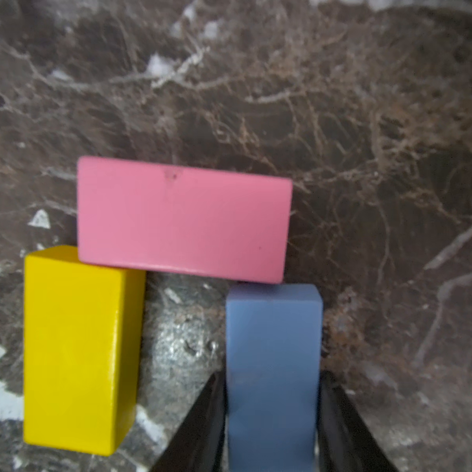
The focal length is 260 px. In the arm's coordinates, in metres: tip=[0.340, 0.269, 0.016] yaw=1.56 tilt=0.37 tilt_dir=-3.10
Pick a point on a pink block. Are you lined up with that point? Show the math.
Pink block: pixel (164, 218)
Spot straight below the gripper: (272, 387)
Offset right in the image ~ -0.031 m
Offset up in the image ~ 0.057 m
Image right, in the arm's axes = (cos(yaw), sin(yaw)) = (cos(1.56), sin(1.56)) = (0.011, 1.000)
Image up, in the arm's axes = (-sin(yaw), cos(yaw)) = (-1.000, 0.011)
Move = offset right * image right + offset up * image up = -0.031 * (0.011, 1.000) + 0.057 * (-1.000, 0.011) = (-0.057, -0.030) m
Target = tip + move = (0.340, 0.269) + (-0.057, -0.030) = (0.283, 0.239) m
Length of the move = sqrt((-0.057)**2 + (-0.030)**2) = 0.064 m
Lined up (within 0.02 m)? 0.064 >= 0.02, so no
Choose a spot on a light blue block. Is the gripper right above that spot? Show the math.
Light blue block: pixel (274, 315)
Spot straight below the gripper: (272, 387)
Offset right in the image ~ 0.002 m
Offset up in the image ~ 0.030 m
Image right, in the arm's axes = (cos(yaw), sin(yaw)) = (cos(1.56), sin(1.56)) = (0.011, 1.000)
Image up, in the arm's axes = (-sin(yaw), cos(yaw)) = (-1.000, 0.011)
Move = offset right * image right + offset up * image up = 0.002 * (0.011, 1.000) + 0.030 * (-1.000, 0.011) = (-0.030, 0.002) m
Target = tip + move = (0.340, 0.269) + (-0.030, 0.002) = (0.310, 0.271) m
Length of the move = sqrt((-0.030)**2 + 0.002**2) = 0.030 m
Lined up (within 0.02 m)? 0.030 >= 0.02, so no
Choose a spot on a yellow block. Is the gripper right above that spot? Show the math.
Yellow block: pixel (83, 302)
Spot straight below the gripper: (272, 387)
Offset right in the image ~ -0.056 m
Offset up in the image ~ 0.033 m
Image right, in the arm's axes = (cos(yaw), sin(yaw)) = (cos(1.56), sin(1.56)) = (0.011, 1.000)
Image up, in the arm's axes = (-sin(yaw), cos(yaw)) = (-1.000, 0.011)
Move = offset right * image right + offset up * image up = -0.056 * (0.011, 1.000) + 0.033 * (-1.000, 0.011) = (-0.034, -0.056) m
Target = tip + move = (0.340, 0.269) + (-0.034, -0.056) = (0.306, 0.213) m
Length of the move = sqrt((-0.034)**2 + (-0.056)**2) = 0.066 m
Lined up (within 0.02 m)? 0.066 >= 0.02, so no
